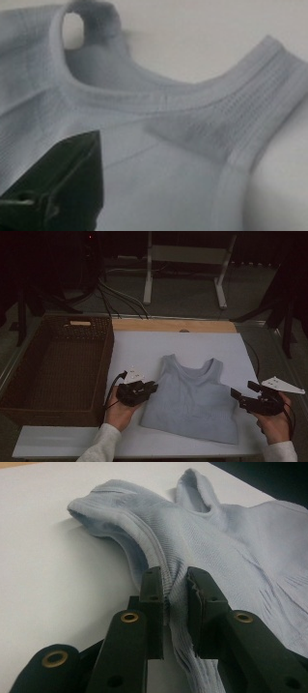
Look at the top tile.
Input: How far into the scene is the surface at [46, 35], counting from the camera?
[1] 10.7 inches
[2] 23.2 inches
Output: 1
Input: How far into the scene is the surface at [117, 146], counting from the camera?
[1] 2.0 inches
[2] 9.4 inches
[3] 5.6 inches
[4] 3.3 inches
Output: 2
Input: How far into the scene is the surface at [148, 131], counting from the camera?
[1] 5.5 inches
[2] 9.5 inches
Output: 2
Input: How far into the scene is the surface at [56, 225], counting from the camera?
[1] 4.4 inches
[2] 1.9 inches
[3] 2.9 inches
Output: 3
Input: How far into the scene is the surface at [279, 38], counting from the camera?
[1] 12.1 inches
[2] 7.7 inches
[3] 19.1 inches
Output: 1
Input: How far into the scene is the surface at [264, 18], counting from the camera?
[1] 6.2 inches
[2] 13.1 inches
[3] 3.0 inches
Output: 2
